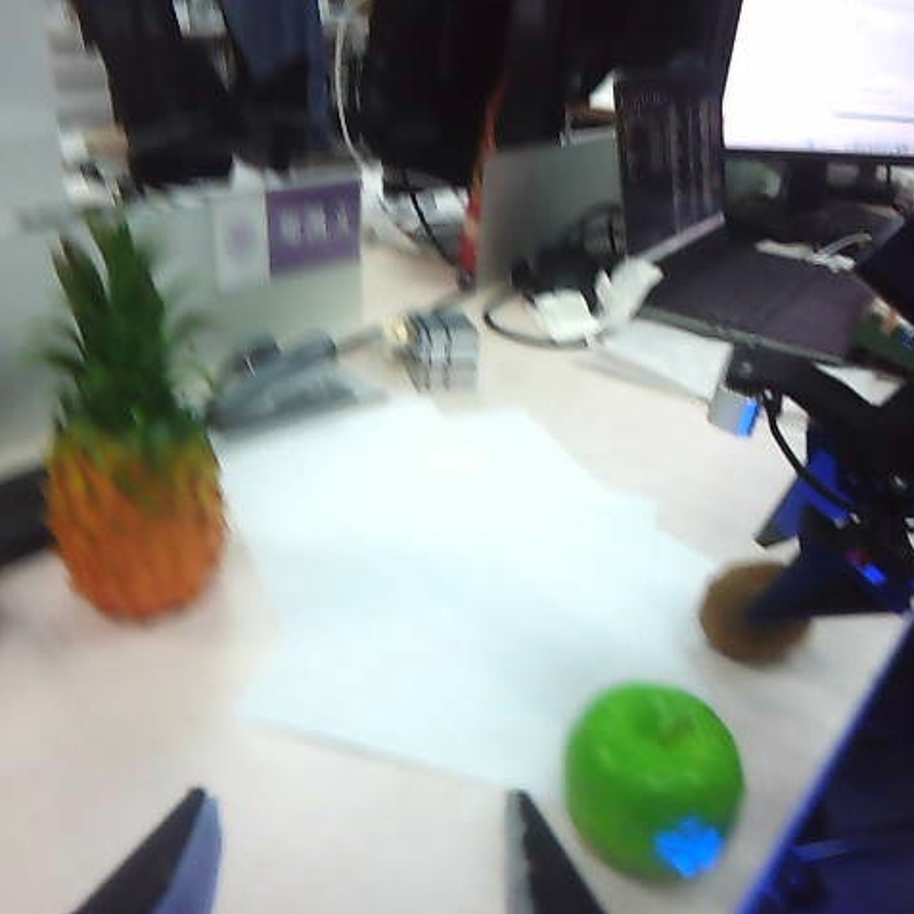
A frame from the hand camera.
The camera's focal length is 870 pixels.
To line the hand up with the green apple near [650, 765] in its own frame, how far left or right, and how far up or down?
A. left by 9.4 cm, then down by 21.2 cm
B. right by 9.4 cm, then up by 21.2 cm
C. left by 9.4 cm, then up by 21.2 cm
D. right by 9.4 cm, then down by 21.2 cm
D. right by 9.4 cm, then down by 21.2 cm
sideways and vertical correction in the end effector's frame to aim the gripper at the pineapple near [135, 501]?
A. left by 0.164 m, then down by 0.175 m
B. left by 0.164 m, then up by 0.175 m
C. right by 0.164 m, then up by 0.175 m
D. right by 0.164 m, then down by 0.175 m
A. left by 0.164 m, then down by 0.175 m
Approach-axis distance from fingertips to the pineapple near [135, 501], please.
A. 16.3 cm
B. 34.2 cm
B. 34.2 cm
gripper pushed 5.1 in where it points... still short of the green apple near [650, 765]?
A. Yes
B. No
A. Yes
